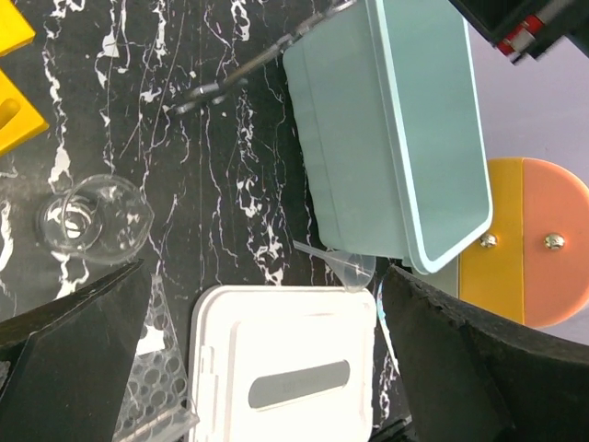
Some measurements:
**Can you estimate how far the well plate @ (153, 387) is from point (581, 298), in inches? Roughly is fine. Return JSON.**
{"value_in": 19}

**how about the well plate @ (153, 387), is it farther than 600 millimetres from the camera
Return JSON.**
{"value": false}

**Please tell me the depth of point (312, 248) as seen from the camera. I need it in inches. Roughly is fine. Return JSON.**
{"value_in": 19}

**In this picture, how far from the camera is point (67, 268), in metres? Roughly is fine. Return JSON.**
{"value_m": 0.29}

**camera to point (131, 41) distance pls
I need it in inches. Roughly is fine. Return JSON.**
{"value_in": 13}

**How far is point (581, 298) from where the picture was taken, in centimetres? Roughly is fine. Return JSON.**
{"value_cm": 48}

